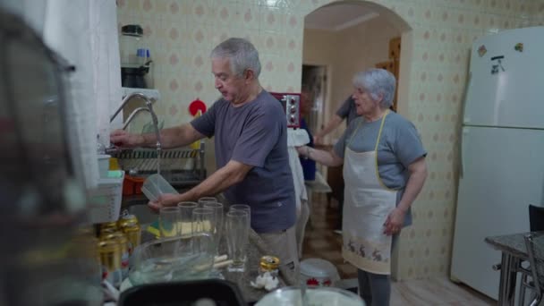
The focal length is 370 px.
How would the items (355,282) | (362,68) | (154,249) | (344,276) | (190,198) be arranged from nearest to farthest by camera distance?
1. (154,249)
2. (190,198)
3. (355,282)
4. (344,276)
5. (362,68)

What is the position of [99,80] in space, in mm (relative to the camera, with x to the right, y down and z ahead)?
(-528, -221, 1124)

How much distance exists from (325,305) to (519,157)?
227cm

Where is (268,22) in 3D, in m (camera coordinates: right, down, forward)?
(-0.02, -0.84, 2.35)

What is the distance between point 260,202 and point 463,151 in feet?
6.34

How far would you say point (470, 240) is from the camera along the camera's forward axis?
2672mm

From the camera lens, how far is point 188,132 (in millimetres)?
1795

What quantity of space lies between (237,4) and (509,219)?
2.24m

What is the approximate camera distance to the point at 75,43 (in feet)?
1.98

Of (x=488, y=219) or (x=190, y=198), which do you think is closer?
(x=190, y=198)

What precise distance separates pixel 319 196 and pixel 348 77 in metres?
1.79

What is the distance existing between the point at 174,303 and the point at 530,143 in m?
2.45

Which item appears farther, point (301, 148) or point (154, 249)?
point (301, 148)

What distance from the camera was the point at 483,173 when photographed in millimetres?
2566

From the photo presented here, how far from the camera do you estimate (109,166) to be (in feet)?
3.67

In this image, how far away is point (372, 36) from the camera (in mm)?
4621

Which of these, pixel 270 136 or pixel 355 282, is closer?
pixel 270 136

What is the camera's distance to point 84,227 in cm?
37

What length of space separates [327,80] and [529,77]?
11.7ft

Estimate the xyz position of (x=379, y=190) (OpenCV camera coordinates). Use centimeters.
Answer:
(54, 19, 183)

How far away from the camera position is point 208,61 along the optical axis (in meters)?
2.28

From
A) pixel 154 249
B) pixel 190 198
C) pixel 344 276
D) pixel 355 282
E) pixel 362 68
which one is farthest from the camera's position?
pixel 362 68

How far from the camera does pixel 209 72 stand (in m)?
2.28
